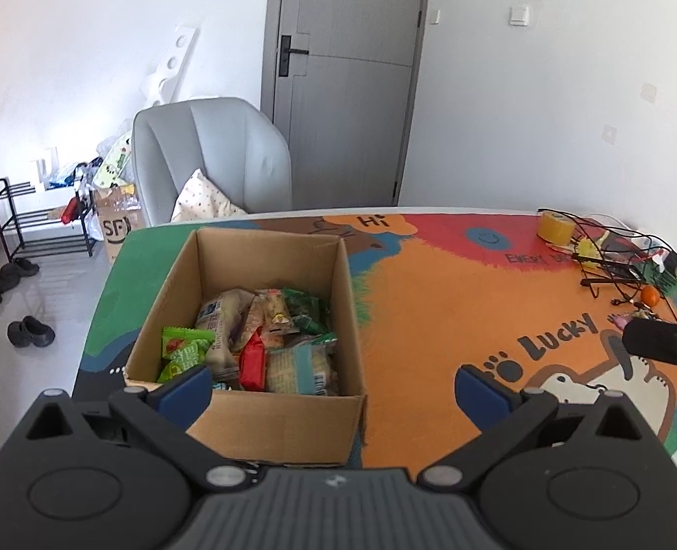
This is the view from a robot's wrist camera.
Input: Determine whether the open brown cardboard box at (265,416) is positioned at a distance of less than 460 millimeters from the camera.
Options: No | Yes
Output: Yes
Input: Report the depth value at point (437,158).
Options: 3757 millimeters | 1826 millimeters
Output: 1826 millimeters
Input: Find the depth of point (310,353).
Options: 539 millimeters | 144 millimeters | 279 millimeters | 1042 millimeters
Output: 279 millimeters
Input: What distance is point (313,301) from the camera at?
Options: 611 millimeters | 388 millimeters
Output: 388 millimeters
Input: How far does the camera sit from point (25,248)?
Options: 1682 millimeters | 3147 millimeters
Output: 1682 millimeters
